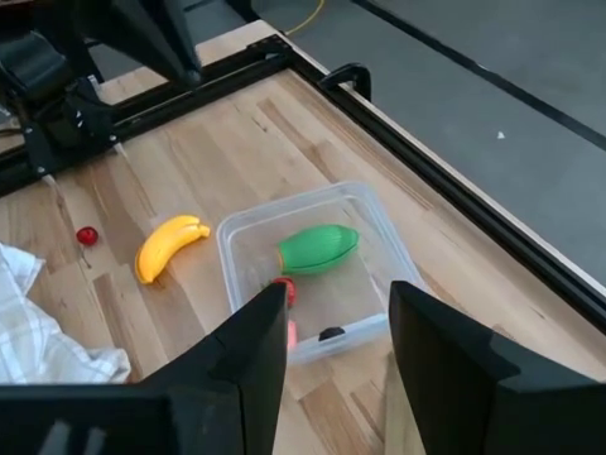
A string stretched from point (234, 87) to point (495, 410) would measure 67.9 centimetres.
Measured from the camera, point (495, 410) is 5.7 centimetres away.
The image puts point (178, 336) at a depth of 42.5 centimetres.
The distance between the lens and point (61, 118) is 56.2 centimetres.
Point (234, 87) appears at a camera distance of 67.0 centimetres.
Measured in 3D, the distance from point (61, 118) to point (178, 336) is 36.2 centimetres.
